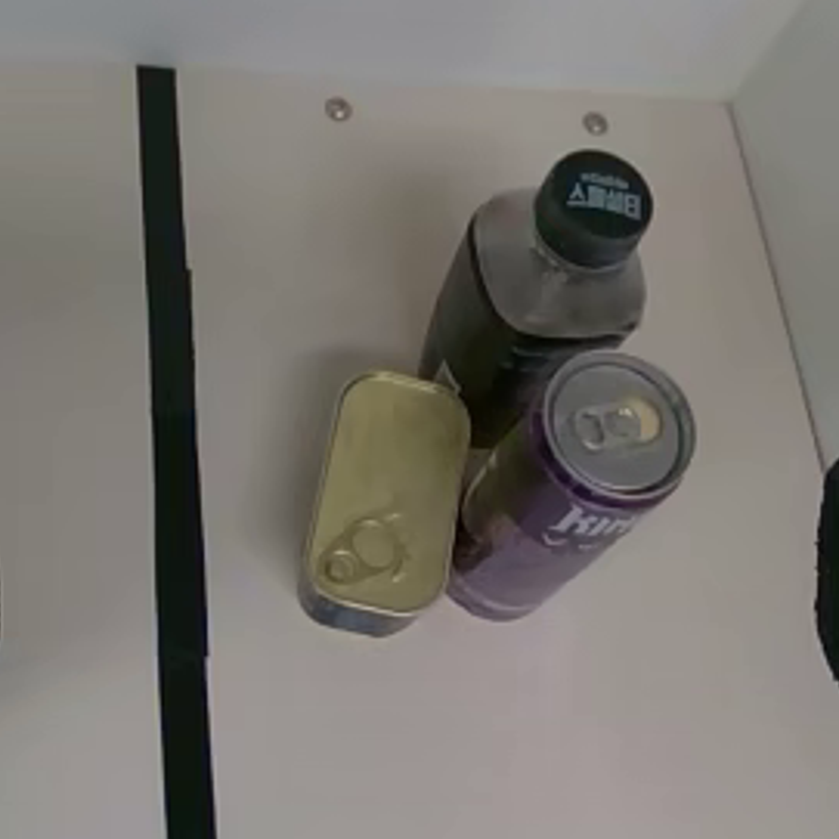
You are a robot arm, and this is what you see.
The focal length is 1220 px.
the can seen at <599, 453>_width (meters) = 0.051
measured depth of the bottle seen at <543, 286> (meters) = 0.447
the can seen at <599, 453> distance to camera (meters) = 0.400
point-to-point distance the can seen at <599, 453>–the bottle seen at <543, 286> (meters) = 0.078
